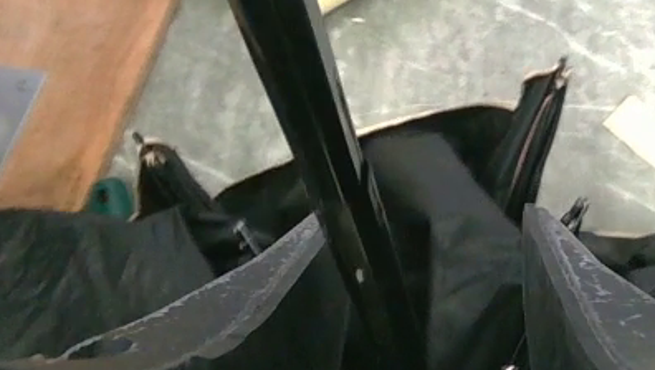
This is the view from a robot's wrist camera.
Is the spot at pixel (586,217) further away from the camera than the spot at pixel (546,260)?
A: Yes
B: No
A
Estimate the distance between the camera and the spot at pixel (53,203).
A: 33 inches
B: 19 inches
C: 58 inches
B
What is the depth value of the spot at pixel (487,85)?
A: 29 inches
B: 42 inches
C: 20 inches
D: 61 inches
C
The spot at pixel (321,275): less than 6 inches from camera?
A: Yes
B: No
A
